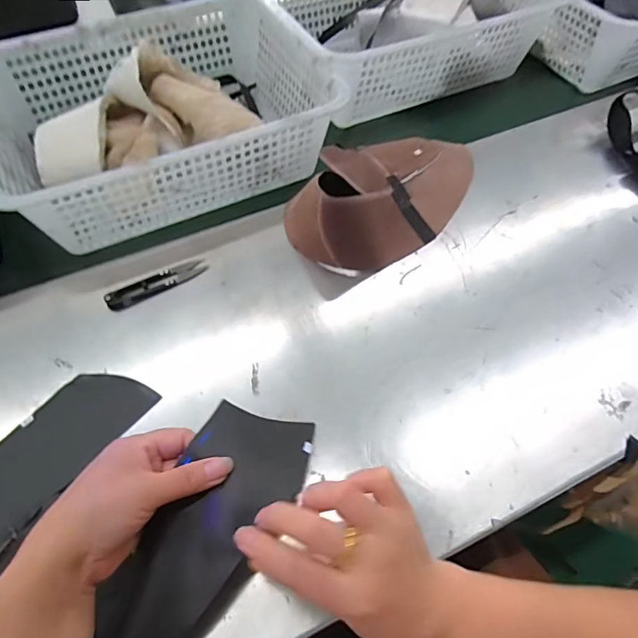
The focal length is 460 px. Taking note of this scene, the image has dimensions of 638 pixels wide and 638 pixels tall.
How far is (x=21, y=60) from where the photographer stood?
60.3 cm

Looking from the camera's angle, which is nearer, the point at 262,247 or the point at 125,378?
the point at 125,378

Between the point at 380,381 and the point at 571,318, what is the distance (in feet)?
0.674

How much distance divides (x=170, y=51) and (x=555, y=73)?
0.597 metres

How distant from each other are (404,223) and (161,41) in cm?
43.7

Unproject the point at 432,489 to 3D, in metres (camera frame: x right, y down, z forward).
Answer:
(0.091, 0.137, 0.360)

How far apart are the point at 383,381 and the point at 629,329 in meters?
0.251

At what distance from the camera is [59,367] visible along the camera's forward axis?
0.419m

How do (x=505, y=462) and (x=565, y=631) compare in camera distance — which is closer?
(x=565, y=631)

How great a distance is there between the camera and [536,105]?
77.5cm

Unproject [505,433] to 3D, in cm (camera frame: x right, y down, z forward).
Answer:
(15.7, 9.7, 38.1)

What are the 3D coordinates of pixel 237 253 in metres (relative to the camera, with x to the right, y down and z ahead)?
(-0.087, -0.069, 0.500)

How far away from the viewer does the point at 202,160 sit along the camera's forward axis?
49.5 centimetres

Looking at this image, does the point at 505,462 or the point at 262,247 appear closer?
the point at 505,462

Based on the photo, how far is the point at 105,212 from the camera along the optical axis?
49.3 centimetres

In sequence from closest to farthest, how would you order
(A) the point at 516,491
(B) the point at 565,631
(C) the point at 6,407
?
(B) the point at 565,631 < (A) the point at 516,491 < (C) the point at 6,407

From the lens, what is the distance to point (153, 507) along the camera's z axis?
0.923ft

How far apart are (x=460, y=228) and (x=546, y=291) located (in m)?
0.115

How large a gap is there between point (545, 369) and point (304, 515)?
282mm

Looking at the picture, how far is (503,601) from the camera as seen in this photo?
0.288 metres

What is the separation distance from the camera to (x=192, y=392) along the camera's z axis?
0.403 meters

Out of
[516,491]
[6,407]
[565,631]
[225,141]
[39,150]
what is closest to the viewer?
[565,631]

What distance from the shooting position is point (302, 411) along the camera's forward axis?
392 mm
